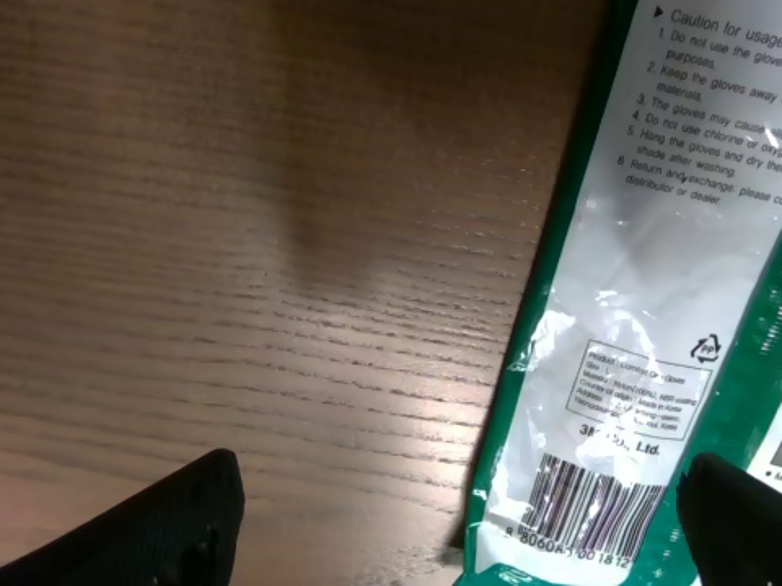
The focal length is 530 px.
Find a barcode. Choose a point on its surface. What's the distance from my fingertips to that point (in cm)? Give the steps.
Where the fingertips would meet: at (452, 481), depth ≈ 9.5 cm
Barcode: at (590, 513), depth ≈ 15.2 cm
Ahead = object depth - fingertip depth = 15.2 - 9.5 = 5.7 cm
Right of the fingertips ≈ 3.9 cm
Down from the fingertips ≈ 3.0 cm
Straight-line distance = √(ahead² + right² + down²) = √(5.7² + 3.9² + 3.0²) = 7.5 cm
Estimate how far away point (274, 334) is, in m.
0.144
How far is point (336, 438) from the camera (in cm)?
15.5
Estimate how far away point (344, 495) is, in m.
0.162
